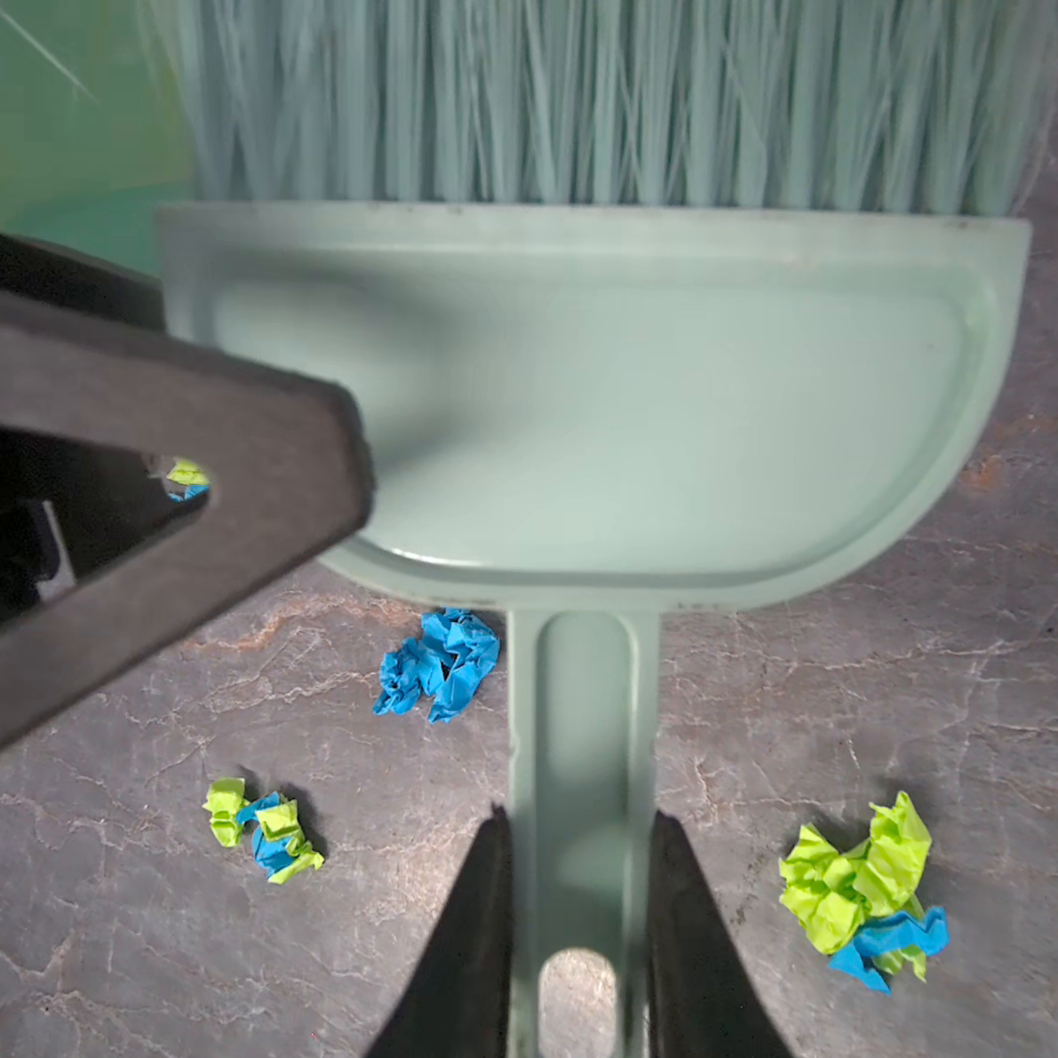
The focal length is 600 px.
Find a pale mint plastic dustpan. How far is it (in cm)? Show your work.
Position in the image: (673, 405)
Edges: (584, 947), (595, 208)
Size in pixels = sqrt((595 - 584)**2 + (947 - 208)**2) = 739 px
Real size ~ 10.3 cm
Depth = focal length * real size / size in pixels = 600 * 10.3 / 739 = 8.4 cm
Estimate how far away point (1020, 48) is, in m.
0.080
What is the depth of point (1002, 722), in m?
0.191
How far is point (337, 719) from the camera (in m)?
0.282
